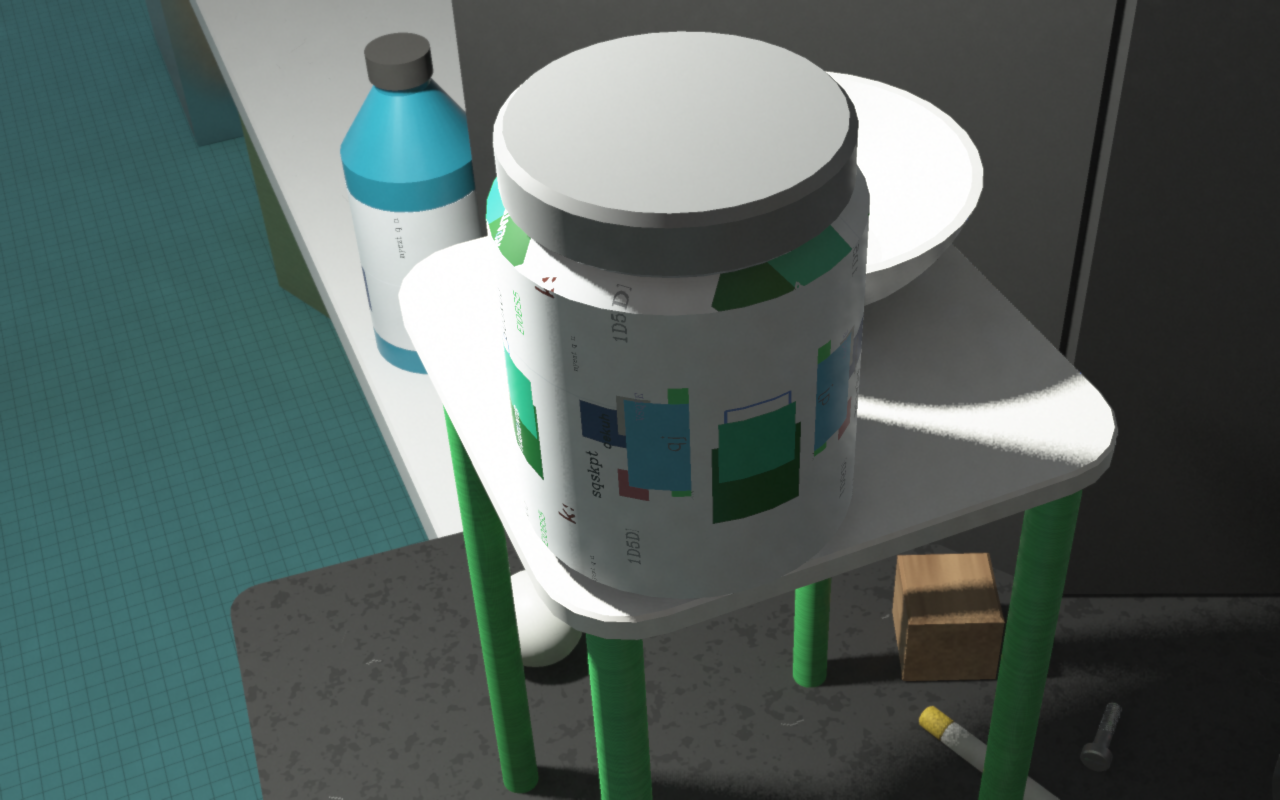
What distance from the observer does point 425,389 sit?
2.644 feet

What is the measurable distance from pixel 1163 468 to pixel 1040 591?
8.51 inches

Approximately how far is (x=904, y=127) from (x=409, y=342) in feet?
1.271

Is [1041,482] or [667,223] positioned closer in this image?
[667,223]

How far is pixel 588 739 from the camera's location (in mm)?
637

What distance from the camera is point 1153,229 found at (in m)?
0.558

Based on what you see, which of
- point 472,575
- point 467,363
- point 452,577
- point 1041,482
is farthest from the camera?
point 452,577

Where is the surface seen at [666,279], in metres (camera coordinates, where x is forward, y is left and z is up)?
(0.309, -0.005, 0.023)

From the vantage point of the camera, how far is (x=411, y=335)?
0.455m

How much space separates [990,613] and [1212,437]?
0.357 ft

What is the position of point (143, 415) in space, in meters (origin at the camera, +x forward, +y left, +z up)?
(2.040, 0.629, -0.020)

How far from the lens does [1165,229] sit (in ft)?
1.830

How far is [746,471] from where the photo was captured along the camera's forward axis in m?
0.338

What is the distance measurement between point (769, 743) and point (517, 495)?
0.272 meters

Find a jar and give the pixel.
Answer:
(681, 308)

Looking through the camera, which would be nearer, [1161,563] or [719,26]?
[719,26]

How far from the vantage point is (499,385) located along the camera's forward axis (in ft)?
1.409

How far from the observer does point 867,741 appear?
630mm

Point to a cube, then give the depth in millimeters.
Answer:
(947, 617), 628 millimeters
